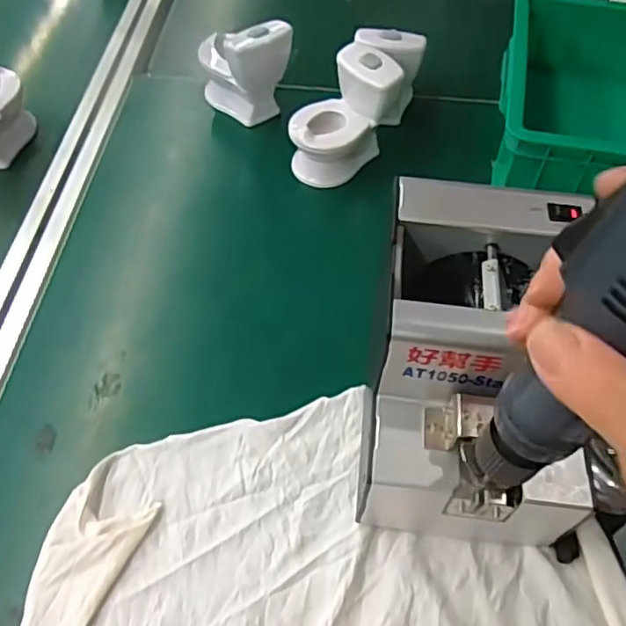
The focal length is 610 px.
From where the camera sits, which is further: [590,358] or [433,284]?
[433,284]

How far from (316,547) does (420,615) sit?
0.074 metres

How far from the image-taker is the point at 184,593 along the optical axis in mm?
374

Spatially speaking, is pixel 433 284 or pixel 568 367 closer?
pixel 568 367

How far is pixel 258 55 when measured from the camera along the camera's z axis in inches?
22.53

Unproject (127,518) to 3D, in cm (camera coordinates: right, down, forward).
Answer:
(-11.9, 13.2, 39.3)

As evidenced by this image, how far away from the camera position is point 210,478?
1.366 feet

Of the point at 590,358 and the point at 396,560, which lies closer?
the point at 590,358

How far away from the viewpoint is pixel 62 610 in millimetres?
359

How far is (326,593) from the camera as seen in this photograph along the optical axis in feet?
1.227

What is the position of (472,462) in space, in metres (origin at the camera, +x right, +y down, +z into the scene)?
(0.089, 0.083, 0.340)

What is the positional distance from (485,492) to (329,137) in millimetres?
340

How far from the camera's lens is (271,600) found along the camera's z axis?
374 mm

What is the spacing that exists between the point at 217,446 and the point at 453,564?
17.4 cm

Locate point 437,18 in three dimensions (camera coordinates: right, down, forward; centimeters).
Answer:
(16.9, -40.0, 83.5)

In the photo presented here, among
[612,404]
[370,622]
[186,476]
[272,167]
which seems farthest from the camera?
[272,167]

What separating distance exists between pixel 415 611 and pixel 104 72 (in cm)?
60.8

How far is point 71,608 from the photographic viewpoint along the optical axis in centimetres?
36.0

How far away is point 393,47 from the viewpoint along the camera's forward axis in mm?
562

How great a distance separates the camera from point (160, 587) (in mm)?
375

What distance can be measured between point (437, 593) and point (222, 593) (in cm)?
13.1

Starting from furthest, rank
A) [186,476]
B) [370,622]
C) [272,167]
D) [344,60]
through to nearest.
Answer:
[272,167] → [344,60] → [186,476] → [370,622]

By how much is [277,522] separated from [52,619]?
0.466ft
